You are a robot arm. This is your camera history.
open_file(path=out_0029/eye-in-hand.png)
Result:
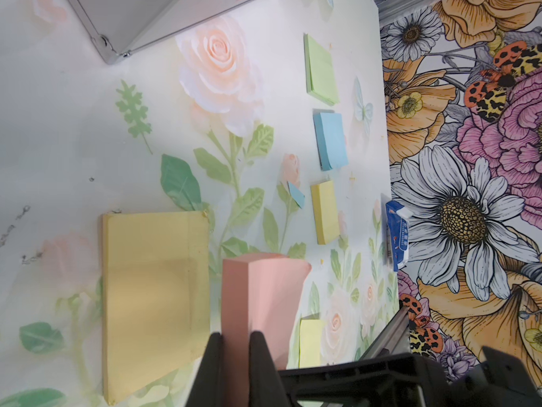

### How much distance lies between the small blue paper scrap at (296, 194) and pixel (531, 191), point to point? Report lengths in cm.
About 57.5 centimetres.

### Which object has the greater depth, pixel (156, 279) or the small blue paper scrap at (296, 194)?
The small blue paper scrap at (296, 194).

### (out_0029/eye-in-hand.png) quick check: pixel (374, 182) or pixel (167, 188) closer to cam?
Pixel (167, 188).

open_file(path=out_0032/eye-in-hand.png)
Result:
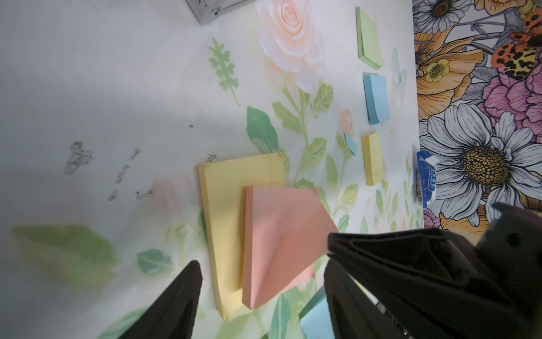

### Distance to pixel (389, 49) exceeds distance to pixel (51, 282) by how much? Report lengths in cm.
About 33.3 centimetres.

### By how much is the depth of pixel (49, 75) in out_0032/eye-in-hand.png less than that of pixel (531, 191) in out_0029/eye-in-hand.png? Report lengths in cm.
53.2 centimetres.

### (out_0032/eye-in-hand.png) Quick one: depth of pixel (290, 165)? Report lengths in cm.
About 19.5 centimetres.

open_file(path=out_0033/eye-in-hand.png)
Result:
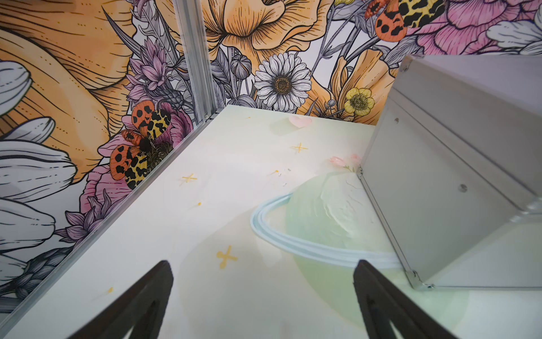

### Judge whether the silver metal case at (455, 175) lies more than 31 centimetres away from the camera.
No.

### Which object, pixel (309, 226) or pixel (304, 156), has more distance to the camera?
Pixel (304, 156).

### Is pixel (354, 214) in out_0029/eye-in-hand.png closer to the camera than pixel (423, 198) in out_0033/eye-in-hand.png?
No.

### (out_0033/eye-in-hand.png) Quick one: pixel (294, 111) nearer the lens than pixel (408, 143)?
No.

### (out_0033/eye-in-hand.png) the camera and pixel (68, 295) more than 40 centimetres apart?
No.

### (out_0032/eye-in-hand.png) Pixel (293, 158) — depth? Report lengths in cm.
About 19.9 centimetres.

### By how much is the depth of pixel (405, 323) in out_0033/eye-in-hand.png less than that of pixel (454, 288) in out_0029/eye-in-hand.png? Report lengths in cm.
64.3 centimetres.

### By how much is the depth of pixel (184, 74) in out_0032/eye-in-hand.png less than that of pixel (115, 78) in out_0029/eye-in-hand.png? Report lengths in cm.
3.4 centimetres.

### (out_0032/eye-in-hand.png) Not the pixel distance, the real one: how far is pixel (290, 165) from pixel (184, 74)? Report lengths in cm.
About 12.0 centimetres.

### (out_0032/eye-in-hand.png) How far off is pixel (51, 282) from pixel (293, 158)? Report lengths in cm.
About 17.9 centimetres.

